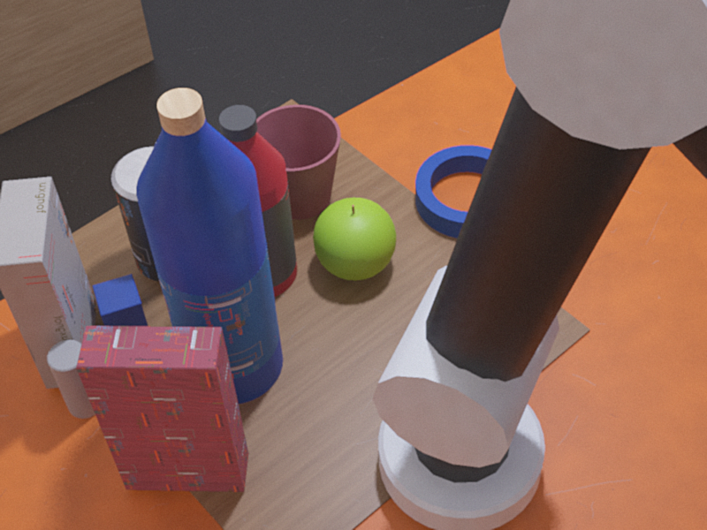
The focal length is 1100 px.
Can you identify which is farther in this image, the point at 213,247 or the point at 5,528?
the point at 5,528

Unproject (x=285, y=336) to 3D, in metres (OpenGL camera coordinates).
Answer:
(-0.062, -0.065, -0.998)

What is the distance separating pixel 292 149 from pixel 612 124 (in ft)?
2.06

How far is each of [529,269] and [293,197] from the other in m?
0.45

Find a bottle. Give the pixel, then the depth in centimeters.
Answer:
(211, 240), 78.6 centimeters

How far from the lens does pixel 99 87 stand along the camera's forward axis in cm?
247.6

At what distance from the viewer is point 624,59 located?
47.3cm

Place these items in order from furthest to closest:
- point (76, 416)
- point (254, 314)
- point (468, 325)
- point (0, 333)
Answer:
point (0, 333) → point (76, 416) → point (254, 314) → point (468, 325)

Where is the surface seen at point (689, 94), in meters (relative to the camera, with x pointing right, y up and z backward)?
(0.144, 0.073, -0.472)

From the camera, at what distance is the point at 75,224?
2.21m

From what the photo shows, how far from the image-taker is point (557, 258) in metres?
0.62

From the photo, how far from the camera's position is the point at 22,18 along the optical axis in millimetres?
2237

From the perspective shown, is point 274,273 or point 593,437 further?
point 274,273

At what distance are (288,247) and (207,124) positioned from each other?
0.832 ft

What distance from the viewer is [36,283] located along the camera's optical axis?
0.86 m

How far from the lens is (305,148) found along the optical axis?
3.608 ft

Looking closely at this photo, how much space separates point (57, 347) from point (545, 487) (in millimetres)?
417

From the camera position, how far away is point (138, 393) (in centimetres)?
78.8
